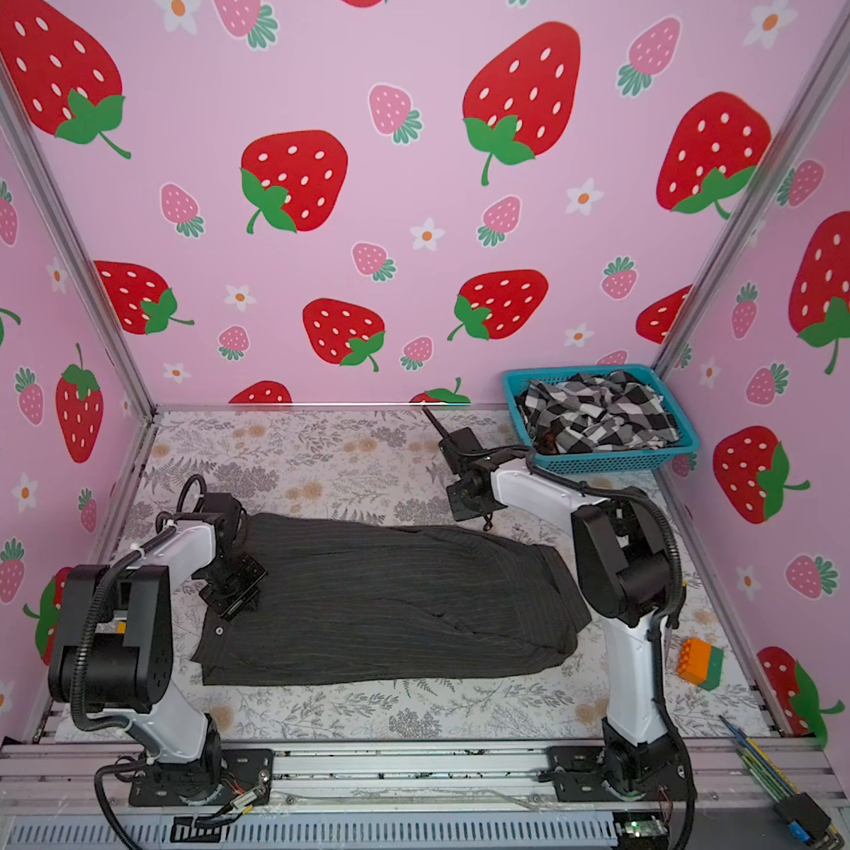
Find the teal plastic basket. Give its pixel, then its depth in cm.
(566, 416), 107.7 cm
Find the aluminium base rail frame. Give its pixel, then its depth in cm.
(516, 795), 74.4 cm
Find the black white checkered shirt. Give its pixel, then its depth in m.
(566, 415), 1.077 m
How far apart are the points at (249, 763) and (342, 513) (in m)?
0.461
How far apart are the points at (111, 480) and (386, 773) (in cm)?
82.1
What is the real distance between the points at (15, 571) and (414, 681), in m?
0.655
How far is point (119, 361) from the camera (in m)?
1.124
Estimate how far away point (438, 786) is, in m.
0.748
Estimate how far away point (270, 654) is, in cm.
85.6
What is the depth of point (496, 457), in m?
0.790
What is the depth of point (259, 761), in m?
0.760
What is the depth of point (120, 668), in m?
0.466
